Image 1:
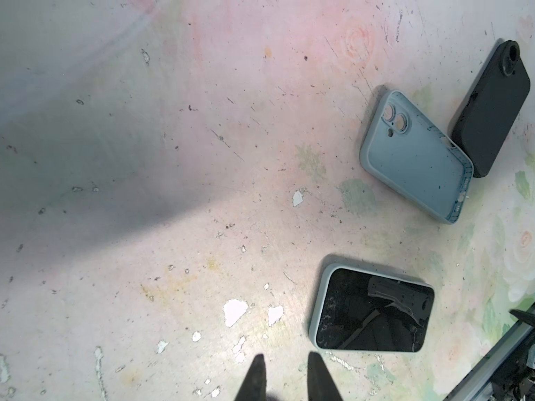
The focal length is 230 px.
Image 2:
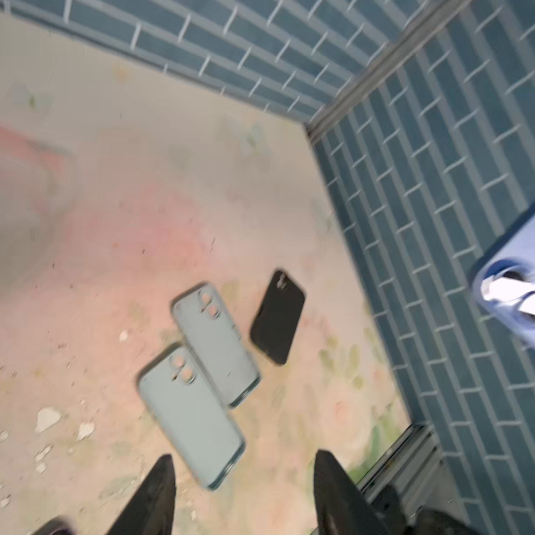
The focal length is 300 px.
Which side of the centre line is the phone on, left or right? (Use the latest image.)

left

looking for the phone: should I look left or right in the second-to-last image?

right

